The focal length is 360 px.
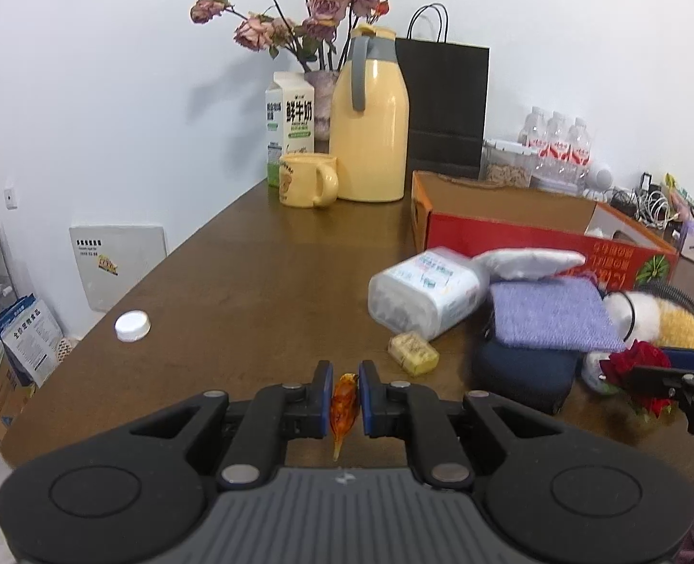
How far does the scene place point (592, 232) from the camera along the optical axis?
0.50 m

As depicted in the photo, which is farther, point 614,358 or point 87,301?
point 87,301

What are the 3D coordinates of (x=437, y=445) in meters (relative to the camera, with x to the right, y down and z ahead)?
(0.019, 0.035, 0.069)

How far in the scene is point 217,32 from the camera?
27.37 inches

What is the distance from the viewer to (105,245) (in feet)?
3.23

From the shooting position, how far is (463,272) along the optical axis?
10.83 inches

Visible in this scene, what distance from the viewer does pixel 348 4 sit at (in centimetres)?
51.6

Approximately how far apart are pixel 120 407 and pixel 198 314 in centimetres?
11.6

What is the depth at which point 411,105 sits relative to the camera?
66.9cm

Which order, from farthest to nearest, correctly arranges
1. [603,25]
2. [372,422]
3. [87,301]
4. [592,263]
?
[87,301] → [603,25] → [592,263] → [372,422]

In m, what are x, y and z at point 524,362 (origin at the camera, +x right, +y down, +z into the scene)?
(0.111, 0.050, 0.200)

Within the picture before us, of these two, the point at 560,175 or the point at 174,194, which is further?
the point at 174,194

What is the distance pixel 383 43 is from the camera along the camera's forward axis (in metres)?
0.51

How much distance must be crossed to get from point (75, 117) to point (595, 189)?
1.53 meters

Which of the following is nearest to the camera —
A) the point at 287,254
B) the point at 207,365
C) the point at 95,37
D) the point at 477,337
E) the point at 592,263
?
the point at 207,365

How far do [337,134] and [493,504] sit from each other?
2.002 feet

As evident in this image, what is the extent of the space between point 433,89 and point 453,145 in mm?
126

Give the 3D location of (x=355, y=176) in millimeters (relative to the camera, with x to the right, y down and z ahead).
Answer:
(14, -180, 595)

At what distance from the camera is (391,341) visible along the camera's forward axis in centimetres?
25.0

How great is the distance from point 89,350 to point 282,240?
26.8cm

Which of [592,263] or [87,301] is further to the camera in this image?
[87,301]

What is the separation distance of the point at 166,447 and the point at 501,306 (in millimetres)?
225

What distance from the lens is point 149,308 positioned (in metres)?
0.29
